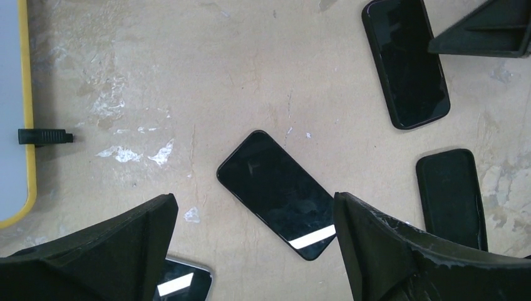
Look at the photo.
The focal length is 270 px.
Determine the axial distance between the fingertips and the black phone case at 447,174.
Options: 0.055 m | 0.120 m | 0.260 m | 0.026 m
0.120 m

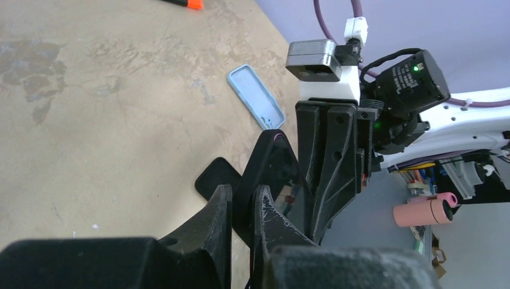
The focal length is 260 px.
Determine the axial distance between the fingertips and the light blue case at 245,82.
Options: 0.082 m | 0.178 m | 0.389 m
0.389 m

